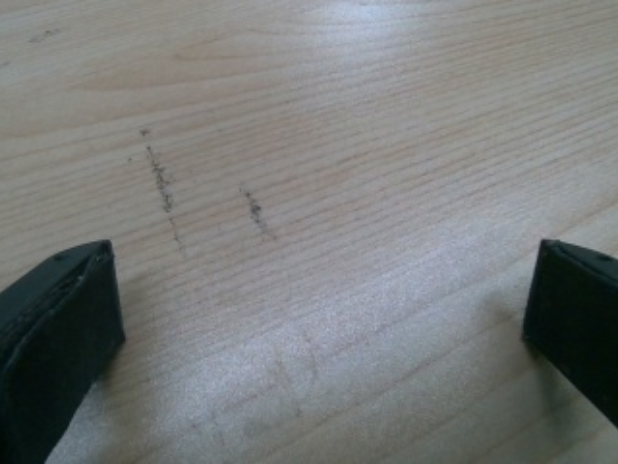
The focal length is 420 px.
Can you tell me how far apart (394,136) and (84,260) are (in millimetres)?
90

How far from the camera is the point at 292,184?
0.377 ft

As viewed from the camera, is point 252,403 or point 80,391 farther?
point 252,403

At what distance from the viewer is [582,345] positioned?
0.077 metres

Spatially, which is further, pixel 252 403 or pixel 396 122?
pixel 396 122

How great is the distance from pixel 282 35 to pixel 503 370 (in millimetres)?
119

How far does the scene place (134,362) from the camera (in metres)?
0.092

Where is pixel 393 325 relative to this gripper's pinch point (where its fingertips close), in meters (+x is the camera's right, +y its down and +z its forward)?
(0.019, 0.014, -0.015)

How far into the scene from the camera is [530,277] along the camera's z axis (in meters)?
0.106

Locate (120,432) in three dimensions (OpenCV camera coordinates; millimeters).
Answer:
(-40, 42, 85)

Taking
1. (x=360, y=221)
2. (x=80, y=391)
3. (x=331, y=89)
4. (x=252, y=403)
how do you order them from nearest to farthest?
(x=80, y=391)
(x=252, y=403)
(x=360, y=221)
(x=331, y=89)

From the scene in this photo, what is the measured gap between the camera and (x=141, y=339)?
94 millimetres

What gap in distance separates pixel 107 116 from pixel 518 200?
0.395 feet

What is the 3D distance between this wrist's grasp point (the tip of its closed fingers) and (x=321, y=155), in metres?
0.030

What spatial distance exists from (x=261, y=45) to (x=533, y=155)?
0.091 m

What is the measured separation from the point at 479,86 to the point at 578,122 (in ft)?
0.098

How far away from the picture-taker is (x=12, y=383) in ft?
0.174

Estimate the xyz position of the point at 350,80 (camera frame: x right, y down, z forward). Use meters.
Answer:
(0.013, -0.048, 0.134)

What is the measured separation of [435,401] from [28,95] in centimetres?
14.4

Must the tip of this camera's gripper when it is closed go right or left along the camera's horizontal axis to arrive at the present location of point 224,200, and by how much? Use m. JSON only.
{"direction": "left", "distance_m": 0.023}

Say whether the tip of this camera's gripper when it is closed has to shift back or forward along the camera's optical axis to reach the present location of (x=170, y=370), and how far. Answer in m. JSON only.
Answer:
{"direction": "back", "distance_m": 0.023}

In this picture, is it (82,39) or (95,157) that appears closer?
(95,157)

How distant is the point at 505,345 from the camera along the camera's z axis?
0.098 meters

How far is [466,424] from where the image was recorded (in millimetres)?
90

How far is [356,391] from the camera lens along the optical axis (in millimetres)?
92

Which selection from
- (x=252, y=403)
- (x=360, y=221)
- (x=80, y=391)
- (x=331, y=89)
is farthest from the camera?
(x=331, y=89)

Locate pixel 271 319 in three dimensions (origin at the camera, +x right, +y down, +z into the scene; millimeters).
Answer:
(-9, 21, 98)
